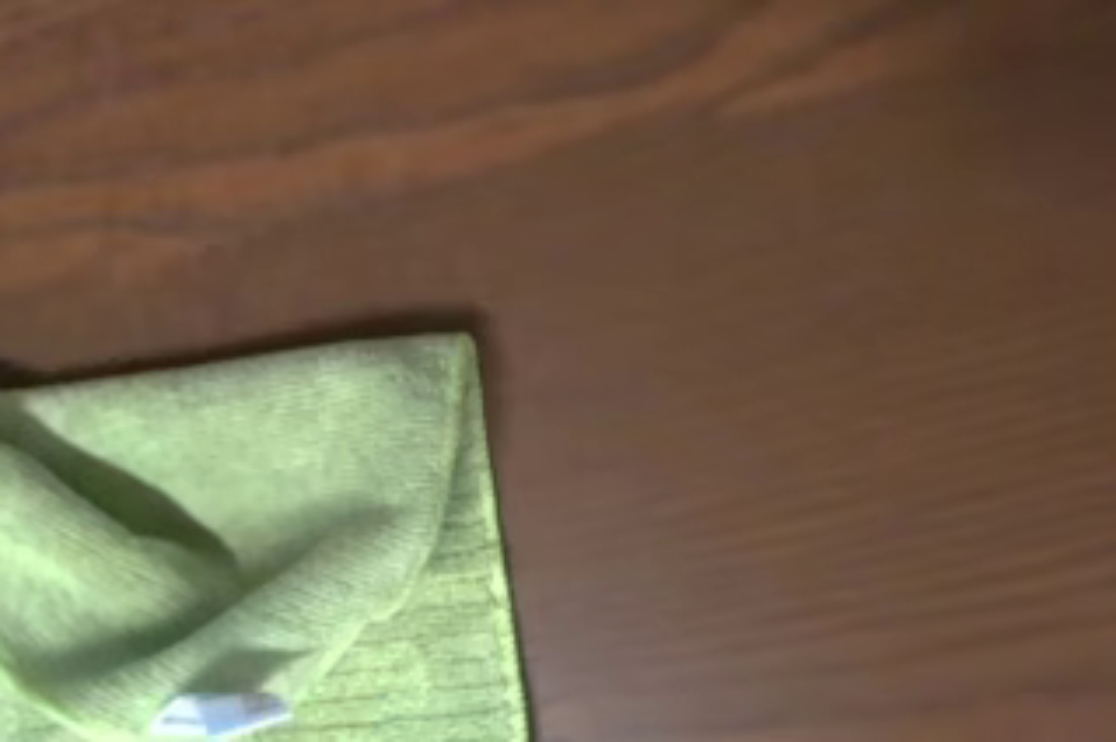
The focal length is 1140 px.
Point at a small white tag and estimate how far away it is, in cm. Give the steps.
Pixel: (208, 719)
Endpoints: (159, 717), (288, 717)
Span in the image = 288 − 159 = 129 px
Actual span ≈ 3.5 cm
Depth = focal length × actual span / span in the image = 1140 × 3.5 / 129 = 30.9 cm
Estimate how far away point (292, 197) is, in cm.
32.7
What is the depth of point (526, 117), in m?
0.313
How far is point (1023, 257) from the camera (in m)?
0.287
